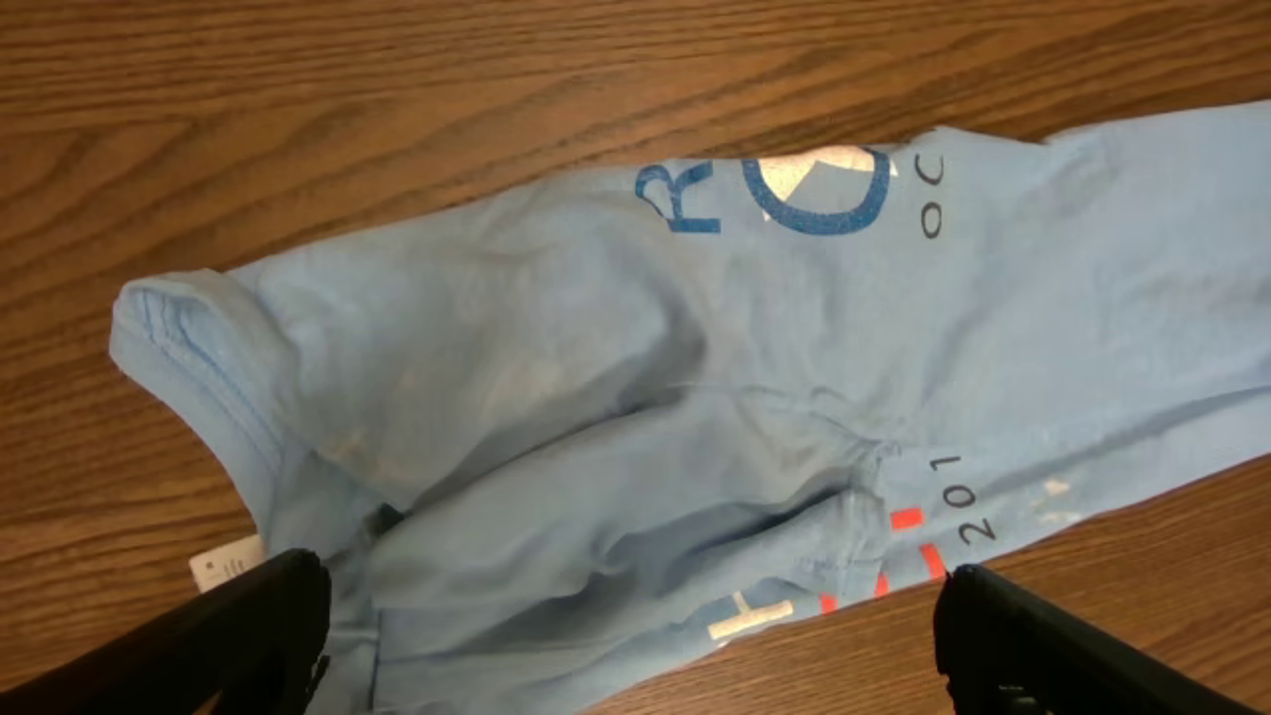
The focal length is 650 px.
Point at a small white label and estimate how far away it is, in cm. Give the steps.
Location: (227, 555)
Edges: (195, 575), (264, 549)
Size in the image = √((264 − 195)² + (575 − 549)²) = 74 px
Actual size ≈ 2.4 cm
Distance = focal length × actual size ÷ size in the image = 650 × 2.4 ÷ 74 = 21.1 cm
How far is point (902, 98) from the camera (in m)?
0.265
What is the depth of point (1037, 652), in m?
0.073
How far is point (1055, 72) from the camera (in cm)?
27.9
